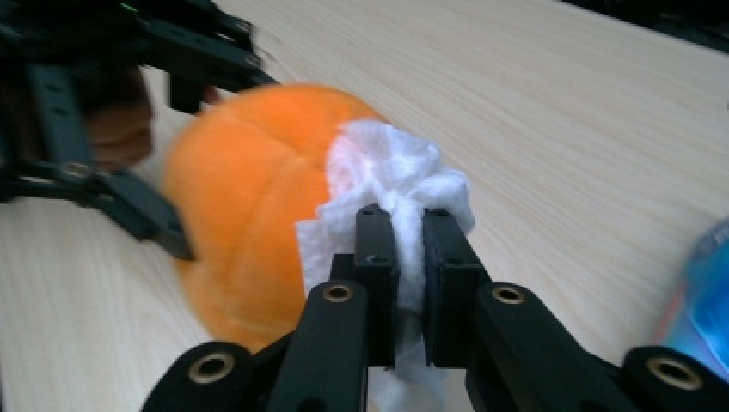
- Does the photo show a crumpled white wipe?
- Yes
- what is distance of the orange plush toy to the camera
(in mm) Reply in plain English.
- Approximately 105 mm.
